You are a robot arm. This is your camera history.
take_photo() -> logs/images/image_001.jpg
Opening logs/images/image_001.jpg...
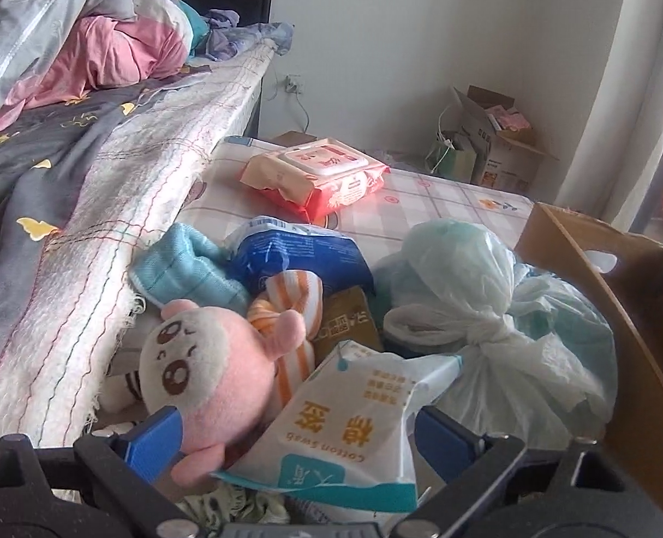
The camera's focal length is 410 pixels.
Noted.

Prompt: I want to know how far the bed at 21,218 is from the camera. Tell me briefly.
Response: I'd say 11.2 inches.

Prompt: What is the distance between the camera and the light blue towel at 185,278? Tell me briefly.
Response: I'd estimate 12.3 inches.

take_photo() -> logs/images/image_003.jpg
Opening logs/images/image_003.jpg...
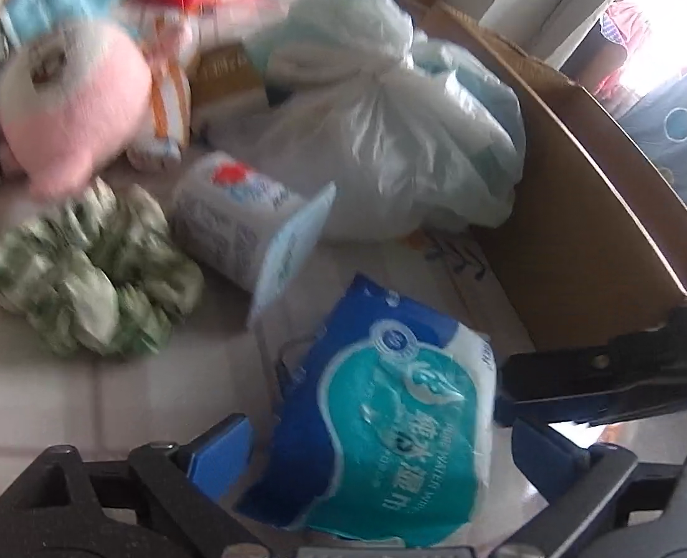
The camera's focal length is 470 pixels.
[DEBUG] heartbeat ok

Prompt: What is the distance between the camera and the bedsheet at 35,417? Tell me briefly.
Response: It's roughly 5.8 inches from the lens.

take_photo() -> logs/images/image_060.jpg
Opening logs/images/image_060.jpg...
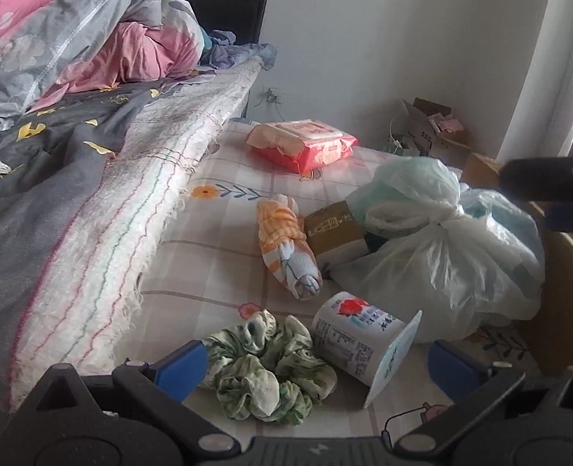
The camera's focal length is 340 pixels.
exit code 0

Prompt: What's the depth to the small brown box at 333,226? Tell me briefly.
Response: I'd estimate 13.8 inches.

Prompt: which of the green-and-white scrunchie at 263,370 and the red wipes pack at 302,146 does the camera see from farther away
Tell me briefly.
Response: Farther: the red wipes pack

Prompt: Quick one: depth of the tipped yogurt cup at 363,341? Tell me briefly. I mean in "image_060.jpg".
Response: Somewhere near 8.3 inches.

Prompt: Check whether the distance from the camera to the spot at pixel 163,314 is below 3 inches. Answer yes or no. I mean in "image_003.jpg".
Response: No.

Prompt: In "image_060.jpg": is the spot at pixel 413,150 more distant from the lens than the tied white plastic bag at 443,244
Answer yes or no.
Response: Yes.

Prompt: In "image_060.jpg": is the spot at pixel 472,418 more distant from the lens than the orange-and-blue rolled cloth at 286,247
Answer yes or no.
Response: No.

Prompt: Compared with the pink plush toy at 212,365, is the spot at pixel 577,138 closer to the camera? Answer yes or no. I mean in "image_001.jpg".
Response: No.

